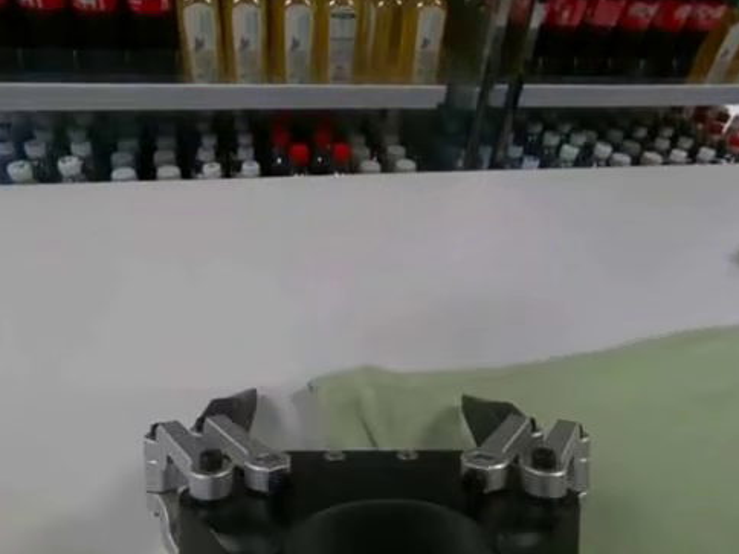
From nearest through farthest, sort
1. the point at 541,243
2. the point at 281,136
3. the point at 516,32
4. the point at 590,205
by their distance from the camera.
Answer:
the point at 541,243 < the point at 590,205 < the point at 516,32 < the point at 281,136

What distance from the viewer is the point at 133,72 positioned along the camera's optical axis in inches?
28.65

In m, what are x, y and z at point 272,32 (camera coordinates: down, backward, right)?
(-0.372, -0.761, -0.149)

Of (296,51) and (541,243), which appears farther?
(296,51)

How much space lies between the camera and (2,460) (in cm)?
18.6

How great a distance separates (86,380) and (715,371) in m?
0.321

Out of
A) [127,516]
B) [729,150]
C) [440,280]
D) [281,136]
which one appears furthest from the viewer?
[729,150]

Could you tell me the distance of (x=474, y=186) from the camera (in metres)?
0.419

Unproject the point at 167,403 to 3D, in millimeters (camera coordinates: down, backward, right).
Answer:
(57, -218, -91)

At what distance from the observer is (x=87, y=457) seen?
7.59 inches

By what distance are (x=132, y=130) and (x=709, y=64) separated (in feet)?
3.658

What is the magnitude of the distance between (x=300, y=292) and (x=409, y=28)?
2.208 ft

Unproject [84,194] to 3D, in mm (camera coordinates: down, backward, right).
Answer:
(-58, -341, -202)

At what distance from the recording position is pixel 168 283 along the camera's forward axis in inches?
11.04

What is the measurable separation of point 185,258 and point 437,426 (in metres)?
0.178

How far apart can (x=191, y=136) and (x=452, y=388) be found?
861mm

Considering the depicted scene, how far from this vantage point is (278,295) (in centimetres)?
28.4

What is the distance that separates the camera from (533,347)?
28.0 cm

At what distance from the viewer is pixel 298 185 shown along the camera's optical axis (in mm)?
386

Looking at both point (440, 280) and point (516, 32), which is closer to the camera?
point (440, 280)

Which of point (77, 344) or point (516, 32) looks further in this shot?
point (516, 32)

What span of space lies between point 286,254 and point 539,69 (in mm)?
796

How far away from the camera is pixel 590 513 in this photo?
206 mm
